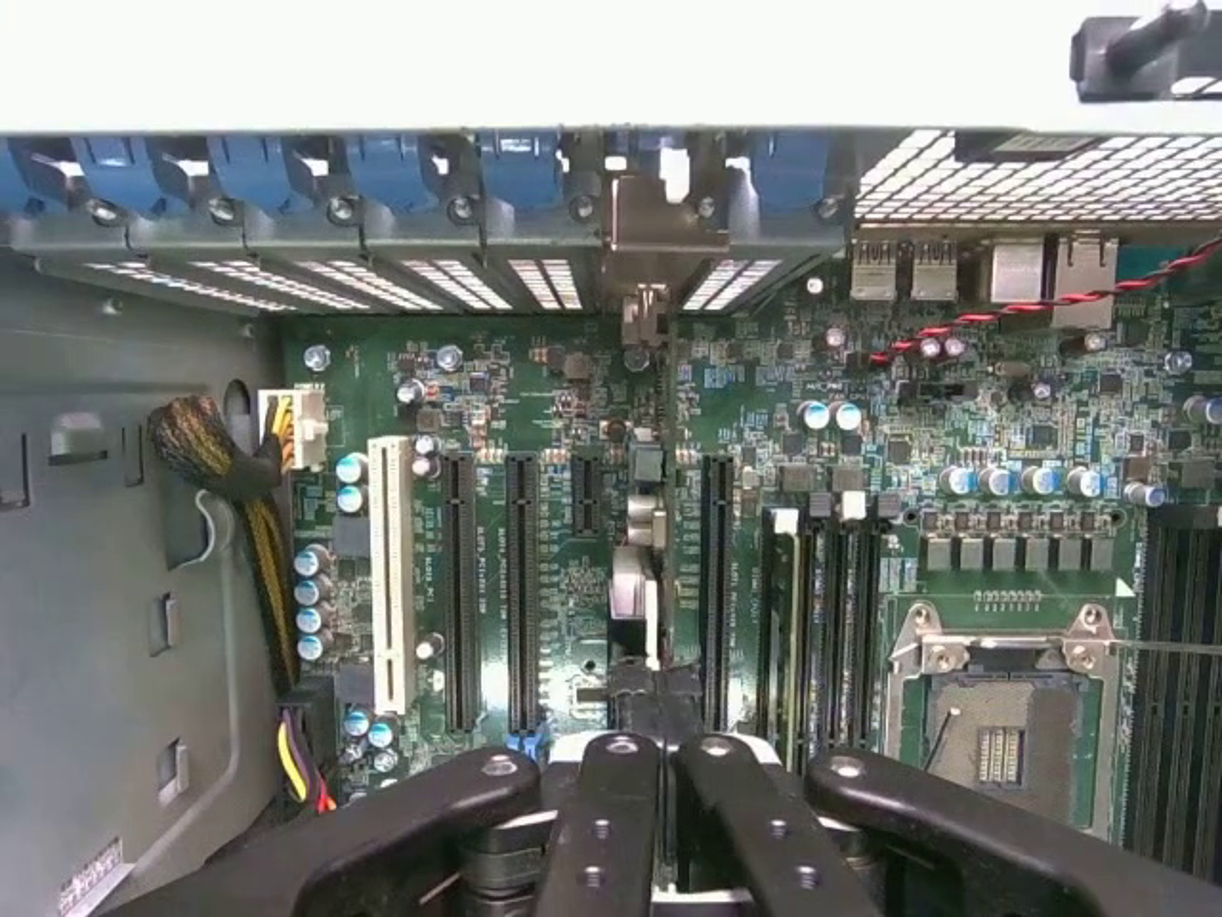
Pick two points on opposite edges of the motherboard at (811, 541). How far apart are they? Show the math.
True span ≈ 27.1 cm
Endpoints: (292, 513), (1140, 560)
Span in the image = √((1140 - 292)² + (560 - 513)²) = 849 px
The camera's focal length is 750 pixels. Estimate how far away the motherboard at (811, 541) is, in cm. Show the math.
Depth = focal length · true span / span in the image = 750 · 27.1 / 849 = 23.9 cm
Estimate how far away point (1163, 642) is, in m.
0.24
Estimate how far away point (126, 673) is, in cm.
17.0
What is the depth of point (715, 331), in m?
0.23
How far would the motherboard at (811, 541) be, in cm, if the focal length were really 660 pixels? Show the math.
Depth = focal length · true span / span in the image = 660 · 27.1 / 849 = 21.1 cm
